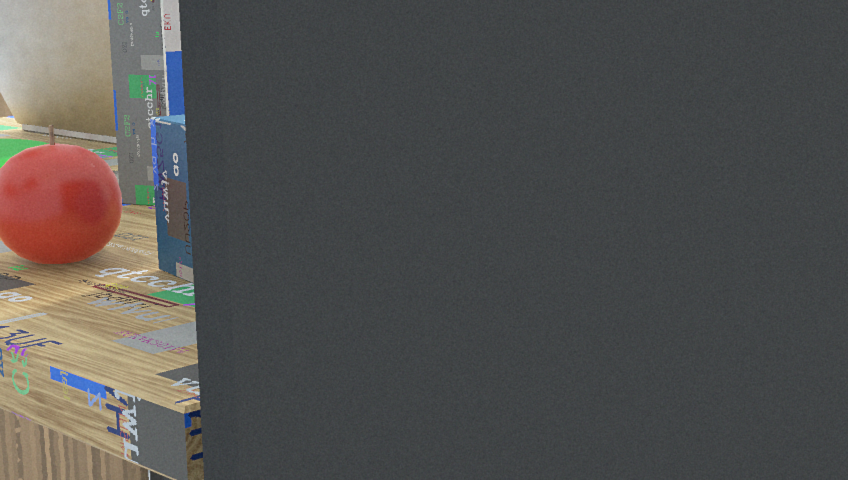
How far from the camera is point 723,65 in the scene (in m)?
0.644

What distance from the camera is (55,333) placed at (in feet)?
2.050

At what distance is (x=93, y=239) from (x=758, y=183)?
326 mm

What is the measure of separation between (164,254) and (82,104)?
1.715 ft

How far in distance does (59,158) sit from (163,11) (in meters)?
0.142

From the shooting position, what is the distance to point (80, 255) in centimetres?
75.0

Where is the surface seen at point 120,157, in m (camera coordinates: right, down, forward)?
(-0.190, -0.052, 0.931)

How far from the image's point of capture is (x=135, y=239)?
82.3cm

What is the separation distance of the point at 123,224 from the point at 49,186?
14.0 cm

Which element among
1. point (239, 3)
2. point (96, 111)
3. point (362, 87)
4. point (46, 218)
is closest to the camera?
point (239, 3)

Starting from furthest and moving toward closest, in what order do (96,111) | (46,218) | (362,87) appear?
1. (96,111)
2. (46,218)
3. (362,87)

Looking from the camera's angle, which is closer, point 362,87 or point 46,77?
point 362,87

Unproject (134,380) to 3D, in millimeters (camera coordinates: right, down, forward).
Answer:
(-108, 52, 554)

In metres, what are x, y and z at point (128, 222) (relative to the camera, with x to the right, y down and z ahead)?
(-0.174, -0.010, 0.874)

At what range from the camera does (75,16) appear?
114.1cm

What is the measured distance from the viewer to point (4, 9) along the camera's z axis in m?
1.213

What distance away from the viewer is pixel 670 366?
2.114 feet

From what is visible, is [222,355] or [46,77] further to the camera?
[46,77]

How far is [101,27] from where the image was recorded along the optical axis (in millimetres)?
1124

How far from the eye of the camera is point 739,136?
25.95 inches

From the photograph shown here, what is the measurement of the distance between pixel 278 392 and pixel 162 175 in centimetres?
25.9

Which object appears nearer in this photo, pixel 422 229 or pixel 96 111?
pixel 422 229
